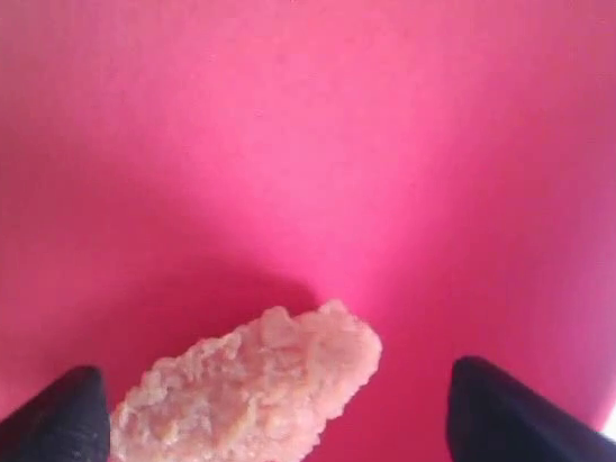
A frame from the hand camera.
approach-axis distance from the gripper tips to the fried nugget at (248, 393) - 1.4 centimetres
